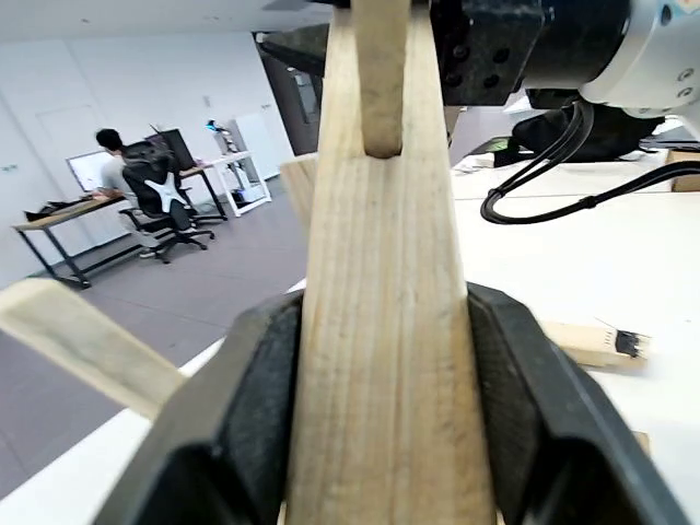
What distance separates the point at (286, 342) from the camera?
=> The point at (286, 342) appears at a camera distance of 74 mm.
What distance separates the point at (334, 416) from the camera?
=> The point at (334, 416) appears at a camera distance of 71 mm.
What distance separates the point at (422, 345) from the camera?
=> The point at (422, 345) appears at a camera distance of 75 mm.
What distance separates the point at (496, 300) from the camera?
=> The point at (496, 300) appears at a camera distance of 75 mm.
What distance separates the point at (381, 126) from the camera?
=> The point at (381, 126) appears at a camera distance of 90 mm.
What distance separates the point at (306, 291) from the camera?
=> The point at (306, 291) appears at a camera distance of 84 mm.
